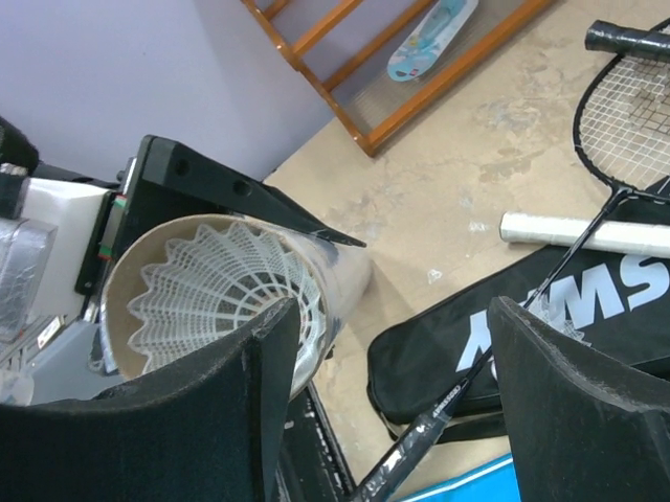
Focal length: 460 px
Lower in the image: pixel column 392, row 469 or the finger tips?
pixel column 392, row 469
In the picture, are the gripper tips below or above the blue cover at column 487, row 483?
above
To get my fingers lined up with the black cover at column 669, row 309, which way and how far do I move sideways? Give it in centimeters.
21.7 cm right
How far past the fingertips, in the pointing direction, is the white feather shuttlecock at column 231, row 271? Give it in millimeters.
13 mm
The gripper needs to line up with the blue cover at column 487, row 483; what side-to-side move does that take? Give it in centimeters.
7.2 cm right
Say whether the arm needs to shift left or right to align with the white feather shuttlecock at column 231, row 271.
left
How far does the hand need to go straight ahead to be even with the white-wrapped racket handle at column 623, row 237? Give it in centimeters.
16.9 cm
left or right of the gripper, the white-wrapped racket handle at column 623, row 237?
right
